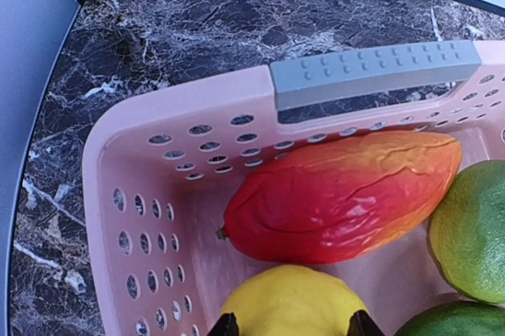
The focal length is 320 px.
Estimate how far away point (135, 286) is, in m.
0.092
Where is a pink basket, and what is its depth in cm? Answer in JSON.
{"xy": [166, 213], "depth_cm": 13.6}
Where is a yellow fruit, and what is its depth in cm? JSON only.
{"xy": [290, 318], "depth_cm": 8.8}
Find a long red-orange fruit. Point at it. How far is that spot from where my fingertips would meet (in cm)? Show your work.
Where the fingertips would meet: pixel (294, 326), depth ≈ 9.2 cm
Long red-orange fruit: pixel (341, 194), depth ≈ 11.6 cm
Forward = object depth - fingertip depth = 11.6 - 9.2 = 2.4 cm
Right of the fingertips ≈ 1.8 cm
Down from the fingertips ≈ -4.1 cm
Distance = √(forward² + right² + down²) = √(2.4² + 1.8² + (-4.1)²) = 5.1 cm
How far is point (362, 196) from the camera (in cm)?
11.7
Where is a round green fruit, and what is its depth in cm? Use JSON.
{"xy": [498, 231], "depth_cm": 11.1}
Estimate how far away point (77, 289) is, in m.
0.151
